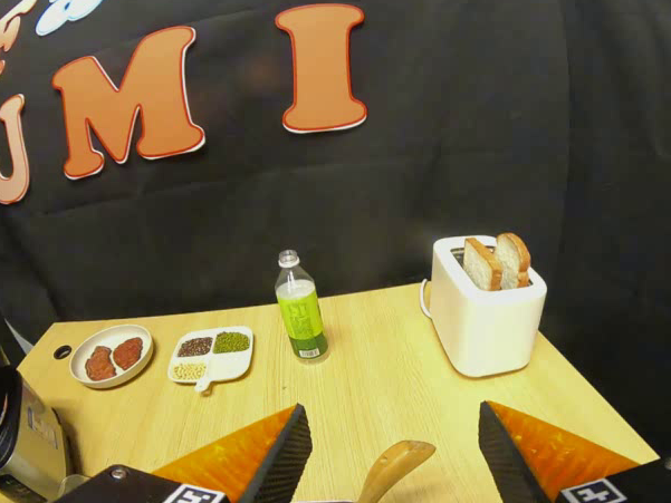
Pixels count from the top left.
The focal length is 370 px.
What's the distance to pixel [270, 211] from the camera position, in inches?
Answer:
about 30.0in
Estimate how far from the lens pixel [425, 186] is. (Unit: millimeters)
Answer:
about 756mm
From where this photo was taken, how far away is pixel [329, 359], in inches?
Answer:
about 23.1in
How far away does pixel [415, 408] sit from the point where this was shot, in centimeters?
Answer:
about 44.8cm
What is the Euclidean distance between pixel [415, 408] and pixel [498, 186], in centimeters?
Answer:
about 59.2cm
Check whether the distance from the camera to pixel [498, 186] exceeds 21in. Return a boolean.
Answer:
true
